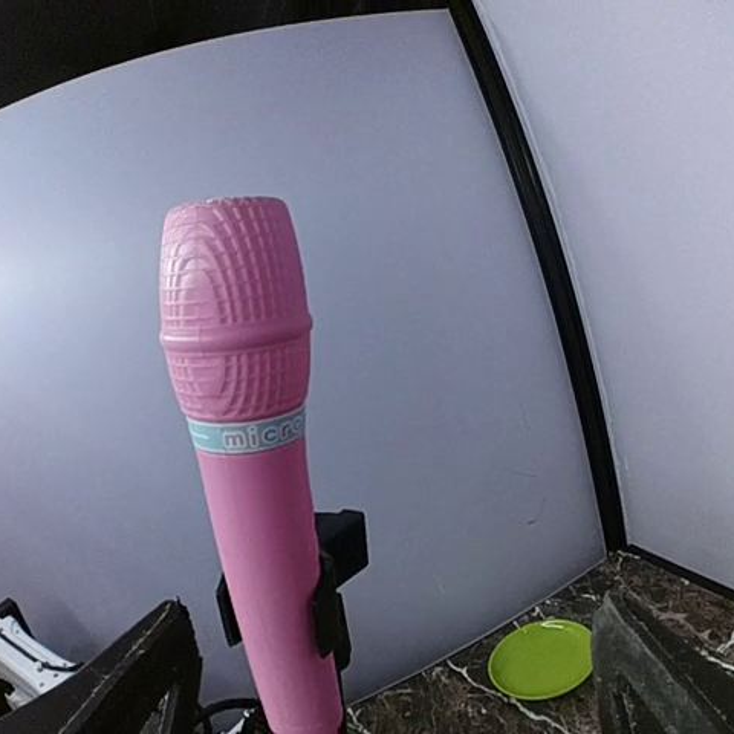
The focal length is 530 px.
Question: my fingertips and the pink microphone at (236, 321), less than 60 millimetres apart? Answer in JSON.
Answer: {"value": false}

